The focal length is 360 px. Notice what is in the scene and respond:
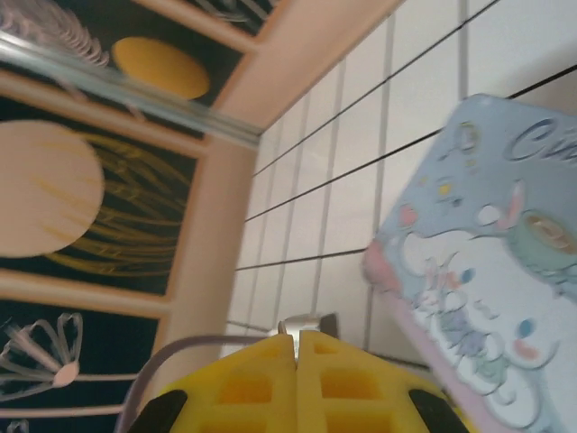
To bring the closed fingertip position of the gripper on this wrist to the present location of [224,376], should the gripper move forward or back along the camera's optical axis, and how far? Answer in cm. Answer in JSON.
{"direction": "back", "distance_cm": 2.3}

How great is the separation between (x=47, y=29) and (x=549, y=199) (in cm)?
77.9

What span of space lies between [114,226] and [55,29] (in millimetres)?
360

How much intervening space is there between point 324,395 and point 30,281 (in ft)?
2.36

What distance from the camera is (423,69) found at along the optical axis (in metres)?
0.36

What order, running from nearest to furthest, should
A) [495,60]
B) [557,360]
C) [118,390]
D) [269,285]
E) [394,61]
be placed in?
[557,360], [495,60], [394,61], [269,285], [118,390]

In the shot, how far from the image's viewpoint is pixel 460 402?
15.9 centimetres

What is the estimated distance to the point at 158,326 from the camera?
27.38 inches

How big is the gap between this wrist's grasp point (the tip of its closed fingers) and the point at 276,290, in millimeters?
440

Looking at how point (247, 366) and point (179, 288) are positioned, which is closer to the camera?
point (247, 366)

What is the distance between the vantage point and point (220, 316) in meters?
0.72

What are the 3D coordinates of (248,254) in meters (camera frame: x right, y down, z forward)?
(-0.075, 0.065, 0.669)

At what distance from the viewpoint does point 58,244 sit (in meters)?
0.64

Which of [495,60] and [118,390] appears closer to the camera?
[495,60]

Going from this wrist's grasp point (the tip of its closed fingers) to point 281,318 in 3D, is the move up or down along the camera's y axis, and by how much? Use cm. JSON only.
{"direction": "down", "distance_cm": 10.1}

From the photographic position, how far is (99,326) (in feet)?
2.14

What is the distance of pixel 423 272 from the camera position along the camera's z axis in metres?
0.19

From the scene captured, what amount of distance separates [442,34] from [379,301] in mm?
265

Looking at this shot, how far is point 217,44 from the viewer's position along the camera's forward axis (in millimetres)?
594

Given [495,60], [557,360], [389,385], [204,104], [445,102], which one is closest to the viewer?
[389,385]

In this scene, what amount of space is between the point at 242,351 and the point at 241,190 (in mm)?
755

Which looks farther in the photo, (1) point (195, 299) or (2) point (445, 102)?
(1) point (195, 299)

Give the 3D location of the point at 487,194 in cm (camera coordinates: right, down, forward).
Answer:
(9.7, -1.3, 17.2)

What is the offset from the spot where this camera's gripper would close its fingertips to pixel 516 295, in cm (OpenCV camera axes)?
(9.4, -0.3, 5.6)

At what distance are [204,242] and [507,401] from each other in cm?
67.7

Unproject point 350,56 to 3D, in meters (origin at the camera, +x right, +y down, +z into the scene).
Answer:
(0.089, -0.234, 0.506)

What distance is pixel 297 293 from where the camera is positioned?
0.47m
